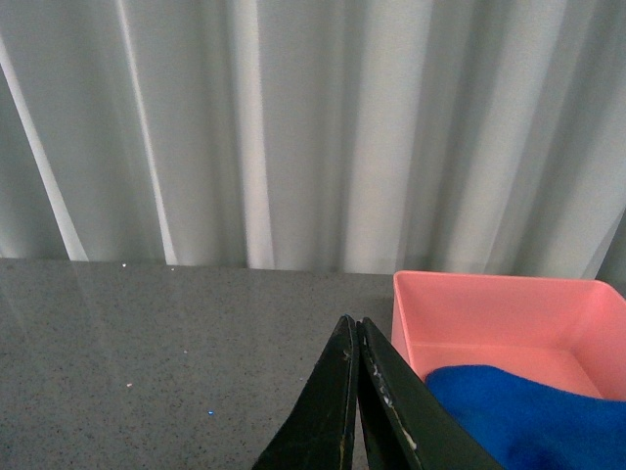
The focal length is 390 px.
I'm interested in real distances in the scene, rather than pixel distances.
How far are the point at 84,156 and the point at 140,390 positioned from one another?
34.7 centimetres

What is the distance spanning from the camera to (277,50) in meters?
0.465

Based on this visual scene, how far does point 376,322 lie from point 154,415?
291 mm

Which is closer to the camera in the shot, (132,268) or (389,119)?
(389,119)

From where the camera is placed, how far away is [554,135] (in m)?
0.532

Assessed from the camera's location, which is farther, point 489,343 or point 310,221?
point 310,221

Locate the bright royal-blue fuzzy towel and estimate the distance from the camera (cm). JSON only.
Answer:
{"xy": [518, 416], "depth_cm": 37.4}

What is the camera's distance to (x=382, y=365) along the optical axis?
0.257 feet

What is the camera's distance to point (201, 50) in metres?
0.498

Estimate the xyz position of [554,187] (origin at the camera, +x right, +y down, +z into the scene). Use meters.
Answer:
(0.359, -0.078, 0.576)

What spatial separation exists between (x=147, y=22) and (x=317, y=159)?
0.877 ft

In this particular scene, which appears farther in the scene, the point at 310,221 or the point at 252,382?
the point at 310,221

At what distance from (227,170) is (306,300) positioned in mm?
229

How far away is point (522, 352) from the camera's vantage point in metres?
0.491

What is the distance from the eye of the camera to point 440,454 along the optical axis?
5.8cm

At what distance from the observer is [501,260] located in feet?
2.065

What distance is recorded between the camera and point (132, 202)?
2.058 ft

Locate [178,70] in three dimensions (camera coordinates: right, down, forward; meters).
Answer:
(-0.172, -0.216, 0.494)
